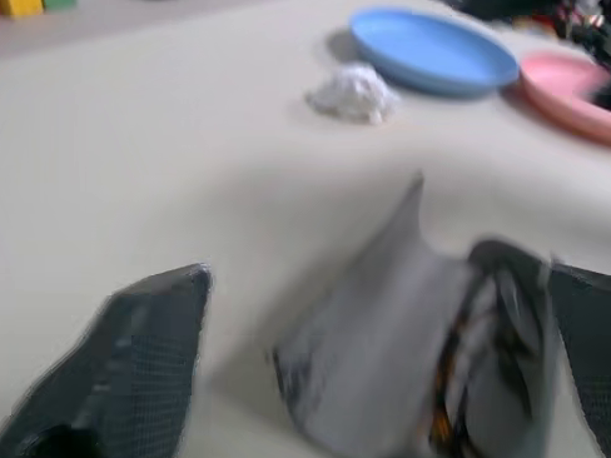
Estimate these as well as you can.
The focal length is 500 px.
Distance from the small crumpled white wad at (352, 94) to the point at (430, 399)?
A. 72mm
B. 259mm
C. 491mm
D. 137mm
B
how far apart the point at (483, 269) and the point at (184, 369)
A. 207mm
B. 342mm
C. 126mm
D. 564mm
A
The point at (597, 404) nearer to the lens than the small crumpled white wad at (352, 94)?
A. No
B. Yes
B
